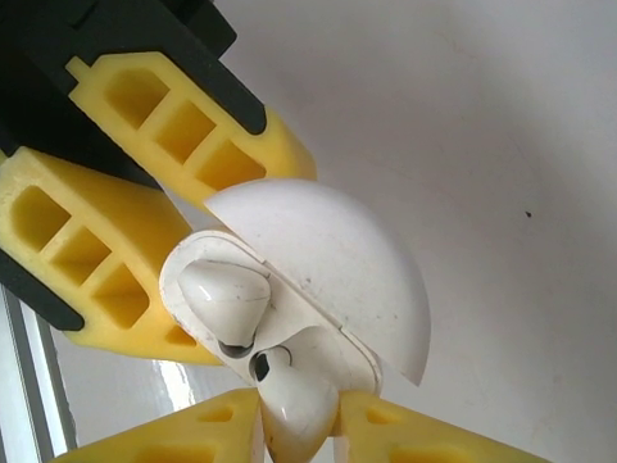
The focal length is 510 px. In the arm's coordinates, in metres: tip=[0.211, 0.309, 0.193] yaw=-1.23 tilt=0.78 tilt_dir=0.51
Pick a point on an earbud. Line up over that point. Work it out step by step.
Earbud: at (300, 404)
Spot straight below the gripper: (301, 412)
Error right in the image ≈ 0.002 m
Error up in the image ≈ 0.002 m
Image right, in the arm's axes = (cos(yaw), sin(yaw)) = (cos(-1.23), sin(-1.23)) = (0.334, -0.942)
Image up, in the arm's axes = (-sin(yaw), cos(yaw)) = (0.942, 0.334)
Move = error right · image right + error up · image up = 0.002 · (0.334, -0.942) + 0.002 · (0.942, 0.334) = (0.003, -0.001) m
Goal = tip + move = (0.211, 0.309) + (0.003, -0.001) = (0.214, 0.308) m
Distance to move = √(0.003² + (-0.001)²) = 0.003 m
Lined up before the move (within 0.02 m)? 0.003 < 0.02, so yes
